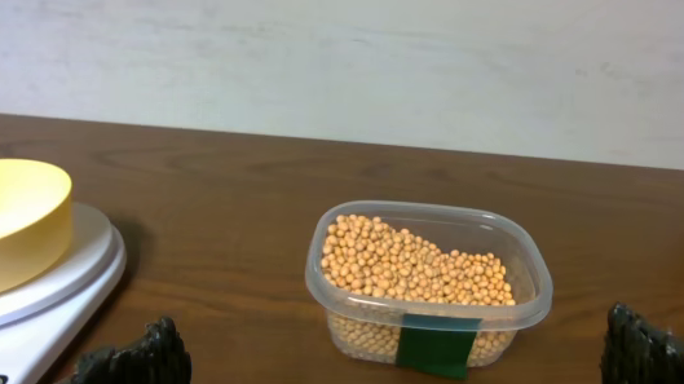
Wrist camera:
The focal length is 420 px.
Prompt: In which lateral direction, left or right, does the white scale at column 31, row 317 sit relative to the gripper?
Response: left

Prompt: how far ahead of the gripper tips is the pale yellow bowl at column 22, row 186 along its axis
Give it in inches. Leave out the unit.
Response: 8.4

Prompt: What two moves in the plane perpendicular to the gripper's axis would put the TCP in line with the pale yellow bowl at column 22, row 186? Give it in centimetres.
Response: left: 27.1, then down: 4.1

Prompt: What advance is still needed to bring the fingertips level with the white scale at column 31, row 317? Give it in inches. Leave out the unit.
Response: 5.6

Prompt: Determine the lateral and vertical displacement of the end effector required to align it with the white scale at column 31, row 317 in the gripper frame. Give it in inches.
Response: left: 9.0, then down: 4.1

